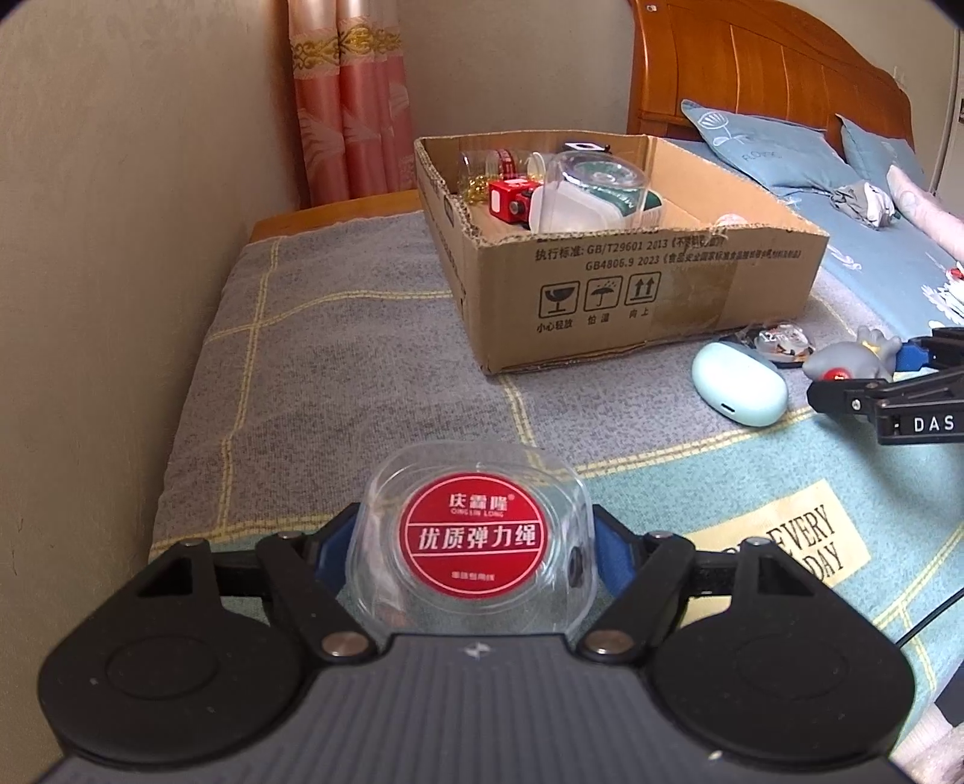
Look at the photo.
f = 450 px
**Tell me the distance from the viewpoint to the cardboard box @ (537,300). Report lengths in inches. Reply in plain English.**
It's 8.0 in away.

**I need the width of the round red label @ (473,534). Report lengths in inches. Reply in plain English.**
That'd be about 1.6 in.

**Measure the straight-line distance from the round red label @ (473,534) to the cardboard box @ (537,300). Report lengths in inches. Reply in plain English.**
It's about 4.7 in.

